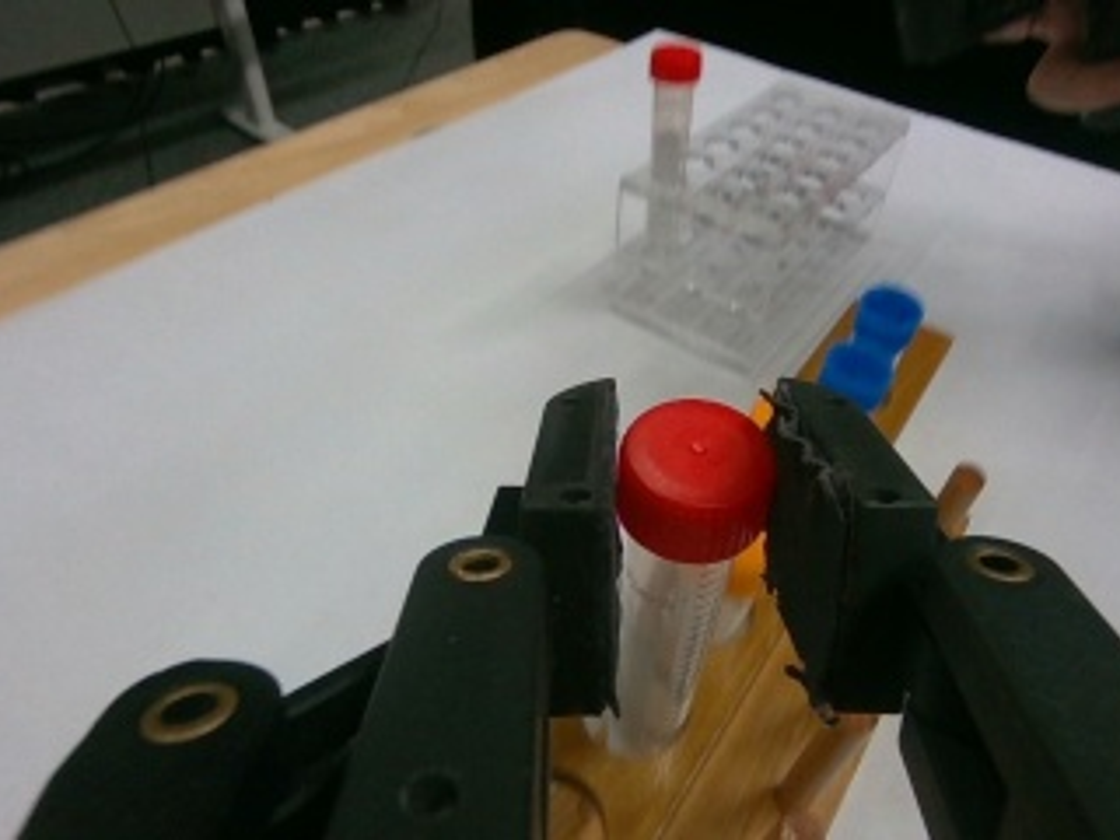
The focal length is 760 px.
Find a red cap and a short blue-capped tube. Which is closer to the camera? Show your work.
Red cap: at (698, 470), depth: about 8.7 cm
Short blue-capped tube: at (887, 320), depth: about 19.5 cm
Compare the depths: 8.7 < 19.5
Closer to the camera: red cap
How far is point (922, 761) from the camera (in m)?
0.071
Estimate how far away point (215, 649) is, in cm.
24.8
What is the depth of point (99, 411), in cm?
31.8
